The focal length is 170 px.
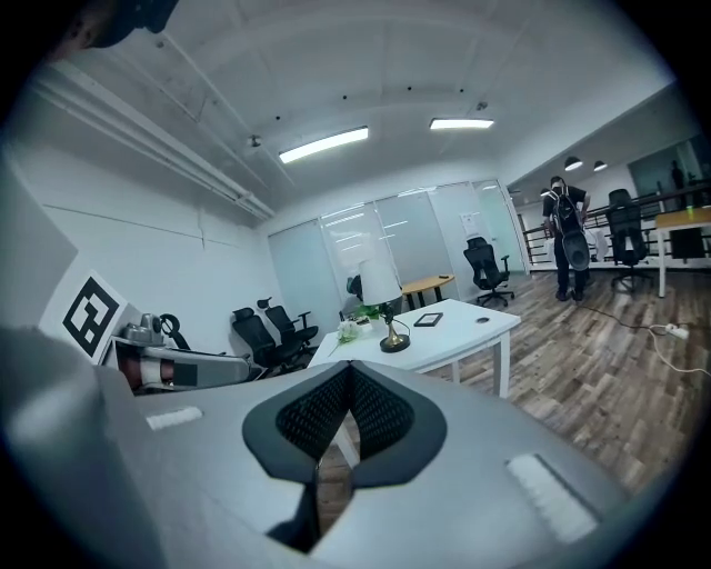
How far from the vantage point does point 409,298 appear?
2.17m

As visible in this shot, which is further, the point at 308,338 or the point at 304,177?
the point at 304,177

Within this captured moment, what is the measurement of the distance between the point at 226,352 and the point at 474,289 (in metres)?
4.04

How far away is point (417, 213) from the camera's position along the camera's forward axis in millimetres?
2841

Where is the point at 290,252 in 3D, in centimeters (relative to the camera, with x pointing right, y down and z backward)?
(-121.2, -52.0, -303.5)

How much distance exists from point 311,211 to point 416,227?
1951 mm

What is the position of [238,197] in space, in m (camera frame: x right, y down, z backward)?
(-1.723, -1.232, -2.044)

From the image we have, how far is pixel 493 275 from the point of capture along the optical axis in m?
2.06

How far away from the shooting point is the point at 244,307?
2193 mm

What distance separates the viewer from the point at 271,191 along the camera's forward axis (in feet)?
9.85

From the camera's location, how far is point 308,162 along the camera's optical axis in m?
2.74

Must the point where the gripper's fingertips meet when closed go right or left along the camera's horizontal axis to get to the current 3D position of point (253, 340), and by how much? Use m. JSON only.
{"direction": "left", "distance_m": 1.274}

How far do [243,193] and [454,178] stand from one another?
3767mm

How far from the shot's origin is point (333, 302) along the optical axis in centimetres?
298.3

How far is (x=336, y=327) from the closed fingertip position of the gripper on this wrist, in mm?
3003

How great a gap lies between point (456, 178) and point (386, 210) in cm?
165.6

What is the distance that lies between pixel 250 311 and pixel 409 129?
158.89 inches

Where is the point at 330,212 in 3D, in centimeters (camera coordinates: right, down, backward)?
(-44.5, -124.8, -295.7)

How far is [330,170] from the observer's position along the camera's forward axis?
9.531ft

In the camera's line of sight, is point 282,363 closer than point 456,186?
Yes

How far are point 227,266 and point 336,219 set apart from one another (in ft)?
6.44

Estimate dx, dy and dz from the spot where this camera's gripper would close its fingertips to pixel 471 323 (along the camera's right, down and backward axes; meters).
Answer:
(0.495, 0.129, -0.499)

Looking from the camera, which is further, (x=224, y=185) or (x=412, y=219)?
(x=412, y=219)

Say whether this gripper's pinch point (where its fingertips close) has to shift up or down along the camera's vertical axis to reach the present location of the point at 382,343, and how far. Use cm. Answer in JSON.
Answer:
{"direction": "down", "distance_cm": 21.2}

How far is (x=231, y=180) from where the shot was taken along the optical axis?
69.98 inches
